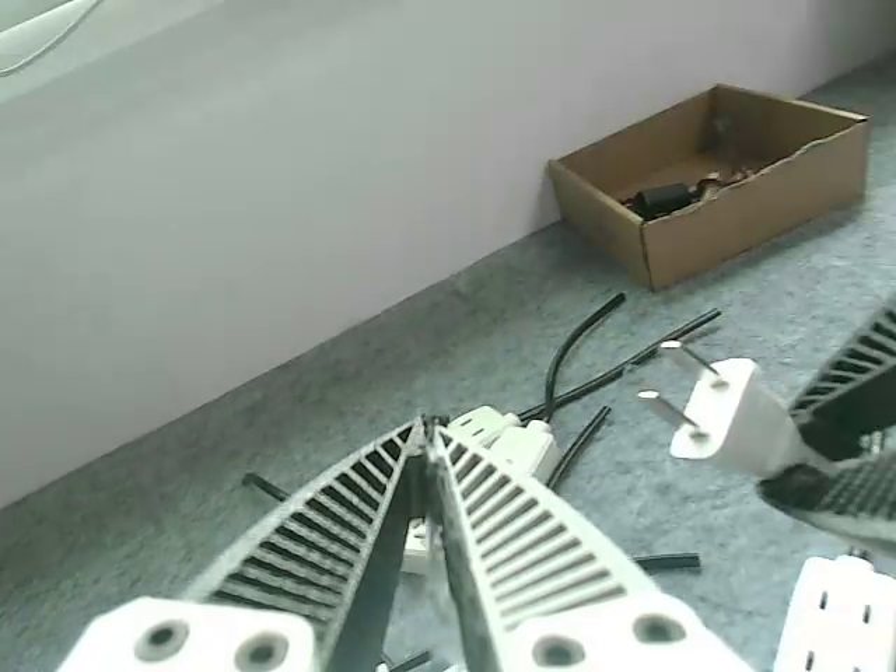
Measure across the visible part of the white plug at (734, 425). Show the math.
Real size ≈ 2.3 cm
Opposite edges: (724, 467), (750, 360)
Size in pixels = √((750 − 724)² + (467 − 360)²) = 110 px
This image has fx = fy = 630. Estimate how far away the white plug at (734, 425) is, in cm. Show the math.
Depth = focal length × real size / size in pixels = 630 × 2.3 / 110 = 13.2 cm
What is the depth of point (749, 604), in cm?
22.8
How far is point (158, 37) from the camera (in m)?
0.382
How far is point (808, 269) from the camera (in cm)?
36.1
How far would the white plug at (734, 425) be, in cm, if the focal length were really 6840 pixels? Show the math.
Depth = focal length × real size / size in pixels = 6840 × 2.3 / 110 = 143.0 cm
